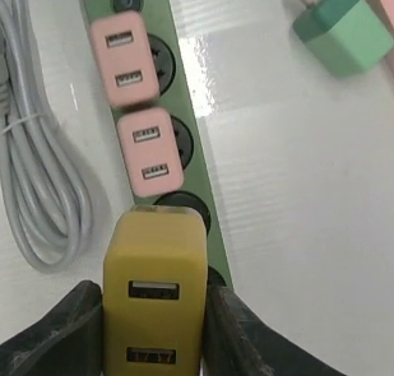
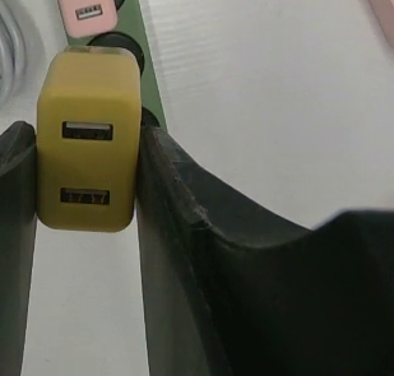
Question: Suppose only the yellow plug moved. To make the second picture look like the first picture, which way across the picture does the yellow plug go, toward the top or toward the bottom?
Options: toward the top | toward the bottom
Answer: toward the bottom

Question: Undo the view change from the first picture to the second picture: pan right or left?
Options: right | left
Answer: left

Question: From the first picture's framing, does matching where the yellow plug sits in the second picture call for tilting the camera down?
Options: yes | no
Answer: yes

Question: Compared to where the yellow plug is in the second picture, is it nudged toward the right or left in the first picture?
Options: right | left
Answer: right

